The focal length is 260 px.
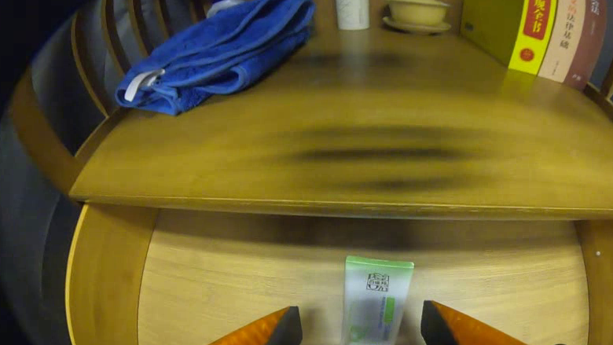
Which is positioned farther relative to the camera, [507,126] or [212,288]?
[212,288]

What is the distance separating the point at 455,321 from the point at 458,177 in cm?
8.4

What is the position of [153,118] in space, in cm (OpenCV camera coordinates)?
(-16.0, -6.9, 22.6)

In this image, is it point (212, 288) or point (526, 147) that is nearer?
point (526, 147)

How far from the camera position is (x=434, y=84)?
0.165 meters

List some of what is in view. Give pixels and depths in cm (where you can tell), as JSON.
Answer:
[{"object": "clear tube", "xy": [369, 333]}, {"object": "pulled-out drawer", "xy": [109, 287]}, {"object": "folded blue towel", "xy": [219, 55], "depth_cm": 17.6}, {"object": "saucer", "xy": [417, 27], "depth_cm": 26.1}]

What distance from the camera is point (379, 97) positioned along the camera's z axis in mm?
161

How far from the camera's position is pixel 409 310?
0.153m

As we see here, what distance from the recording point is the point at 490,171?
0.102 m

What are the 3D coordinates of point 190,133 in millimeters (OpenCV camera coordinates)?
(-87, -35, 177)

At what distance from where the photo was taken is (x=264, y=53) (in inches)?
7.54

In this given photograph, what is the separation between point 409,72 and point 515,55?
5.03 inches

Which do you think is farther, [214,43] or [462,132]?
[214,43]

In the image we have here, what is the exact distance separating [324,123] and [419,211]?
0.080 m

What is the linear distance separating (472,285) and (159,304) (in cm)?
29.9

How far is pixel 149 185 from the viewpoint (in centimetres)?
15.1

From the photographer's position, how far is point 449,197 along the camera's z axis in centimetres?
9.7

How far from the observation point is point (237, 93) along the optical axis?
20.4 cm
